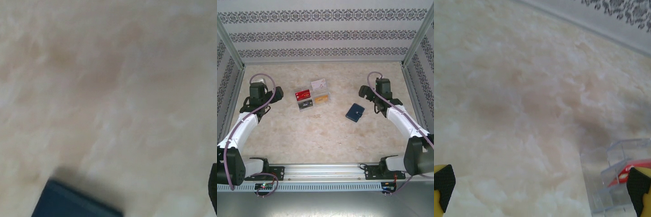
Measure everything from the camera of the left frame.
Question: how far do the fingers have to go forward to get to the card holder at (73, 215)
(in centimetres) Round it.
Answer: 7 centimetres

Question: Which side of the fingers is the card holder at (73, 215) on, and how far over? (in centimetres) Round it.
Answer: 1 centimetre to the left

